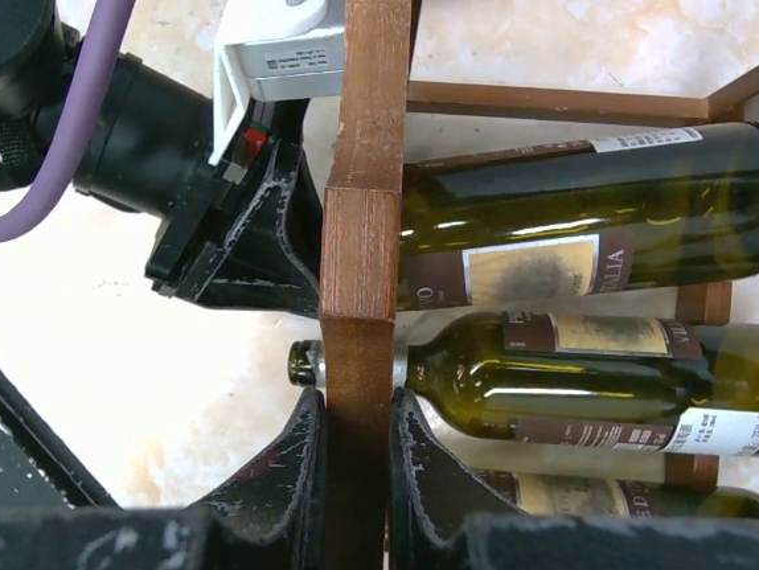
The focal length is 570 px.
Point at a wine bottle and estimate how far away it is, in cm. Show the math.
Location: (664, 208)
Edge pixels: (589, 142), (606, 292)
Size in the image = √((606 - 589)² + (292 - 142)²) = 151 px
Actual size ≈ 6.9 cm
Distance = focal length · actual size / size in the image = 570 · 6.9 / 151 = 26.0 cm
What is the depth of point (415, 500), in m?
0.079
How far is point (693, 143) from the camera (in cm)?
25.3
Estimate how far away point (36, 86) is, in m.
0.180
